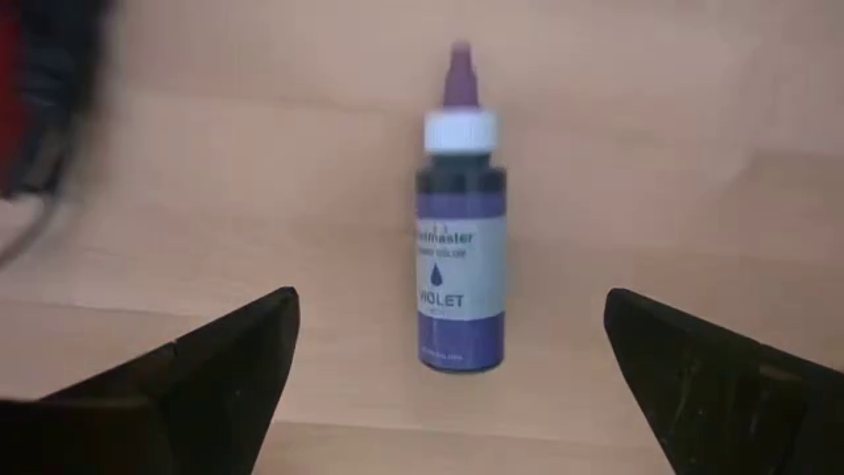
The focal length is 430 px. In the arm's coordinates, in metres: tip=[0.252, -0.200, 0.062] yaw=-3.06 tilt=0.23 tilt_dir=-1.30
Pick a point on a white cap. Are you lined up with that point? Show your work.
White cap: at (462, 127)
Spot straight below the gripper: (456, 274)
Gap right in the image ≈ 0.001 m
Gap up in the image ≈ 0.050 m
Image right, in the arm's axes = (cos(yaw), sin(yaw)) = (cos(-3.06), sin(-3.06)) = (-0.997, -0.082)
Image up, in the arm's axes = (-sin(yaw), cos(yaw)) = (0.082, -0.997)
Move = gap right × image right + gap up × image up = 0.001 × (-0.997, -0.082) + 0.050 × (0.082, -0.997) = (0.003, -0.050) m
Goal = tip + move = (0.252, -0.200) + (0.003, -0.050) = (0.255, -0.250) m
Distance to move = √(0.003² + (-0.050)²) = 0.050 m
Lined up (within 0.02 m)? 0.050 ≥ 0.02, so no
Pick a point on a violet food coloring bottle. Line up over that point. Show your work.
Violet food coloring bottle: at (462, 185)
Spot straight below the gripper: (456, 274)
Gap right in the image ≈ 0.001 m
Gap up in the image ≈ 0.030 m
Image right, in the arm's axes = (cos(yaw), sin(yaw)) = (cos(-3.06), sin(-3.06)) = (-0.997, -0.082)
Image up, in the arm's axes = (-sin(yaw), cos(yaw)) = (0.082, -0.997)
Move = gap right × image right + gap up × image up = 0.001 × (-0.997, -0.082) + 0.030 × (0.082, -0.997) = (0.001, -0.030) m
Goal = tip + move = (0.252, -0.200) + (0.001, -0.030) = (0.253, -0.230) m
Distance to move = √(0.001² + (-0.030)²) = 0.030 m
Already lined up (within 0.02 m)? 0.030 ≥ 0.02, so no
